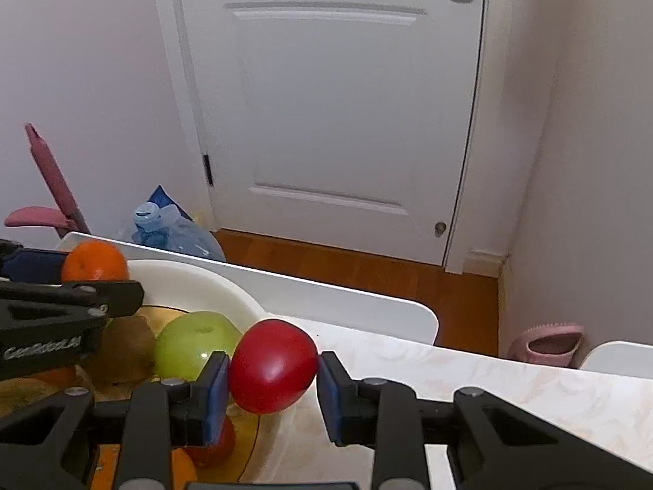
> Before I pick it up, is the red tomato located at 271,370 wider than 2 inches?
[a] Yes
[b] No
b
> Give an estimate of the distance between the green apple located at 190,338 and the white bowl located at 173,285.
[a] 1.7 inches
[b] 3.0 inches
b
